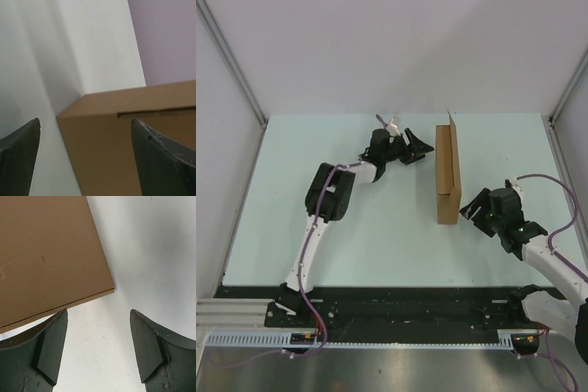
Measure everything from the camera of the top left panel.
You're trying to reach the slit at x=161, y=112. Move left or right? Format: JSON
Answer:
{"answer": "right"}
